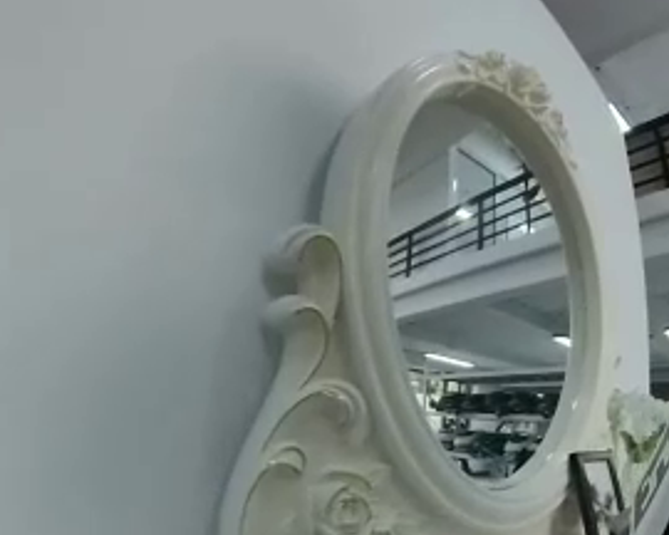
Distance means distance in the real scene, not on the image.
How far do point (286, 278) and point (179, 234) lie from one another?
0.349 feet

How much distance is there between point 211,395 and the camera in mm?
316

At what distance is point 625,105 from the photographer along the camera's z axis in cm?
356.2

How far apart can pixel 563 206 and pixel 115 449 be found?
762 mm

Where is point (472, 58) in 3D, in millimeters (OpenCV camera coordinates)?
(185, -317, 527)

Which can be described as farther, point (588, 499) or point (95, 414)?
point (588, 499)

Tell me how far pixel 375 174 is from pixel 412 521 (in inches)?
13.66

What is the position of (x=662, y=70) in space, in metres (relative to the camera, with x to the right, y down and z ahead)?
(3.410, -2.495, 3.245)

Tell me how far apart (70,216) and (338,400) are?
0.28 meters

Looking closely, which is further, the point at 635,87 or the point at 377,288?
the point at 635,87

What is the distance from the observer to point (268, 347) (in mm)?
345

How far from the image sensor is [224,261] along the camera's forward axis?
35.7cm

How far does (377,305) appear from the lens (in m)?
0.34

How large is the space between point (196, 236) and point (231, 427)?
174 mm

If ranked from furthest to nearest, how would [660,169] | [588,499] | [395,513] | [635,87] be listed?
[635,87] > [660,169] > [588,499] > [395,513]

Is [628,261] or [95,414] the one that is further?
[628,261]

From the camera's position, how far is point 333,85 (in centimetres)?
47.0

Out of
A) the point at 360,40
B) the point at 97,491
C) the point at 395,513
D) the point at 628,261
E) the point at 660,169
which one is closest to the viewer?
the point at 97,491

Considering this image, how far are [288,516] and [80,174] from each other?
34.3cm

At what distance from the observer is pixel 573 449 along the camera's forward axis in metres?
0.45

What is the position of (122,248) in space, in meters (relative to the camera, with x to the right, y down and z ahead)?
(-0.183, -0.023, 0.324)

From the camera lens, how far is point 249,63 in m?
0.43

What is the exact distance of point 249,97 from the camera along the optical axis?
41.8cm
